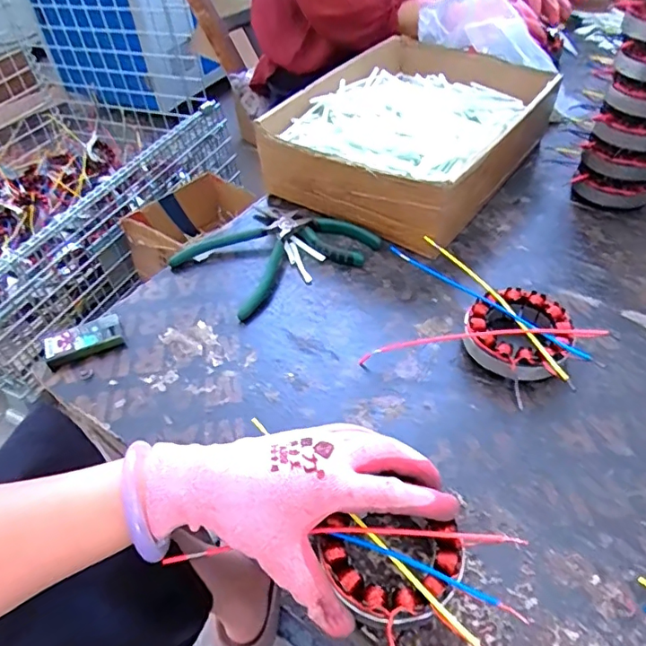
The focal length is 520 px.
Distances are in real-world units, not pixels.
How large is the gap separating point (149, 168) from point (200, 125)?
18.9cm

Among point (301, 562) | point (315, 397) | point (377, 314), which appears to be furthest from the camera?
point (377, 314)

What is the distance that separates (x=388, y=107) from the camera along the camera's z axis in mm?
606

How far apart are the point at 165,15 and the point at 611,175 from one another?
3.429 feet

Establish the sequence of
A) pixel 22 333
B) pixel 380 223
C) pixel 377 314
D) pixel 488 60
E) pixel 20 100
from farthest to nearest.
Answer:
pixel 20 100
pixel 22 333
pixel 488 60
pixel 380 223
pixel 377 314

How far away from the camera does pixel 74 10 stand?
1235mm

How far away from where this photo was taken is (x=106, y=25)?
1.266 metres

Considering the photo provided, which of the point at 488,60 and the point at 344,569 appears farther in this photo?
the point at 488,60

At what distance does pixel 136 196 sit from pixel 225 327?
2.633ft

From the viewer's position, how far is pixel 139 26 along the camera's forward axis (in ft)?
4.557

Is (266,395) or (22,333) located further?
(22,333)

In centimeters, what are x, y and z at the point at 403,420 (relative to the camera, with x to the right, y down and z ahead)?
(6.3, 7.7, 41.0)

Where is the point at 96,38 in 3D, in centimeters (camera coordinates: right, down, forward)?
(-56.7, -71.3, 129.4)

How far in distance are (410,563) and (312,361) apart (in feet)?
0.642

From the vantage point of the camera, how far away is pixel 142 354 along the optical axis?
468mm

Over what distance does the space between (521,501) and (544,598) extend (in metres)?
0.061

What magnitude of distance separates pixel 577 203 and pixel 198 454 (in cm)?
52.0

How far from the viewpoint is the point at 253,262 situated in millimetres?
544

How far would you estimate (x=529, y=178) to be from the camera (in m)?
0.643

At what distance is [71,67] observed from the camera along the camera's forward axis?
1401mm

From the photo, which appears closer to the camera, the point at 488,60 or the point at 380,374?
the point at 380,374

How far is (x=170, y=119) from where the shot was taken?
4.637 ft

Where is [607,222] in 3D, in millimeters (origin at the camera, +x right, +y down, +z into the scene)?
(316, -112, 577)
